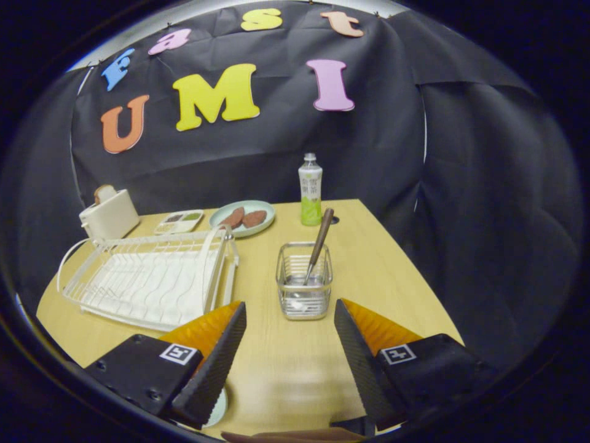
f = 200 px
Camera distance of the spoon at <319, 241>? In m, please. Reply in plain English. The camera sees the spoon at <319, 241> at a depth of 0.284 metres.
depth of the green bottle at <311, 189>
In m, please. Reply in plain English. Measured from the camera, the green bottle at <311, 189> is 0.482 metres away.
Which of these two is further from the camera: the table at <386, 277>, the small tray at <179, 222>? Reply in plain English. Of the pair the table at <386, 277> and the small tray at <179, 222>, the one farther out is the small tray.
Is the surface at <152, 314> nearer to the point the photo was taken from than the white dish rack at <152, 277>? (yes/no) Yes
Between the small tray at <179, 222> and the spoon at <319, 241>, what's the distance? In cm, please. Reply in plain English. Measured point to point, the small tray at <179, 222> and the spoon at <319, 241> are 51.9 centimetres apart.
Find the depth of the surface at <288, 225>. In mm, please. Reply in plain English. The surface at <288, 225> lies at roughly 545 millimetres from the camera.
